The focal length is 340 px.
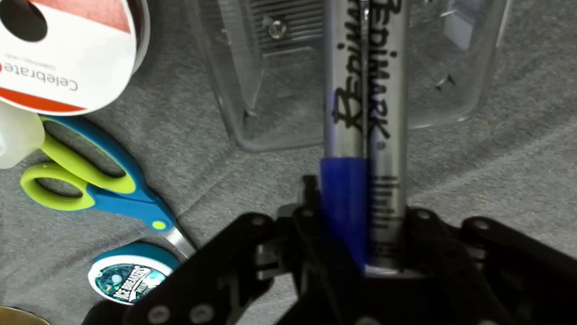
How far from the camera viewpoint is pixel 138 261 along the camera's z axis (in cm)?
28.6

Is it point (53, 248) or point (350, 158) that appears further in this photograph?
point (53, 248)

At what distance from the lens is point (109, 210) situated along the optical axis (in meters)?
0.26

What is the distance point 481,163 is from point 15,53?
299 millimetres

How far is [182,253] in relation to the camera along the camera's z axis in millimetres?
308

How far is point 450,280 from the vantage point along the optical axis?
8.5 centimetres

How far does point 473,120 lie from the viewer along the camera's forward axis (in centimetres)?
23.4

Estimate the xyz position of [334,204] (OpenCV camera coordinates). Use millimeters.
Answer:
(17, 16, 127)

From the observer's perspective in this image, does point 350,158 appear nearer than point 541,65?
Yes

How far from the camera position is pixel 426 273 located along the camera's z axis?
102 millimetres

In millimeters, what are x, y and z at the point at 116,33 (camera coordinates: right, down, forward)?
(-80, -60, 158)

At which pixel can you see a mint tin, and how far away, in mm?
(134, 279), 303 mm

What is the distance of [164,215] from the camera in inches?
10.35

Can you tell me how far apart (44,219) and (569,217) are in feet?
1.48

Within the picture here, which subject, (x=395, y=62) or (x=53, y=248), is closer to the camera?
(x=395, y=62)

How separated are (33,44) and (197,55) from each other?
3.02 inches

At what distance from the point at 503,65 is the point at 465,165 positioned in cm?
8.0

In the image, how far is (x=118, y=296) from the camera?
0.32m
